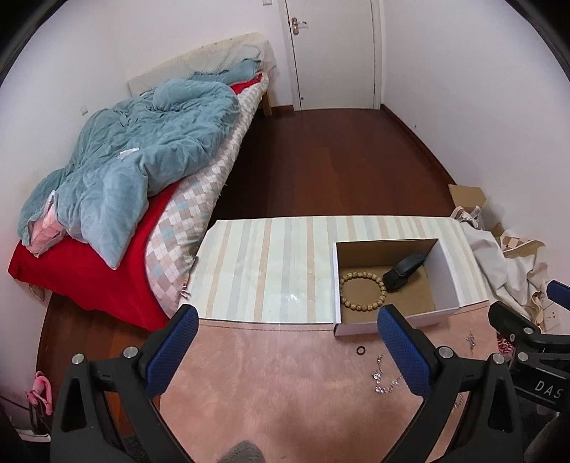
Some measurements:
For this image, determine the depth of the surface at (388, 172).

About 47.8 inches.

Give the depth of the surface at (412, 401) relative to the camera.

About 8.2 inches.

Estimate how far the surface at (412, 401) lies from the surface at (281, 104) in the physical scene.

About 95.7 inches.

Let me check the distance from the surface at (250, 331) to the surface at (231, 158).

About 23.9 inches.

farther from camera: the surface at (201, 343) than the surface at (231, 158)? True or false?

False.

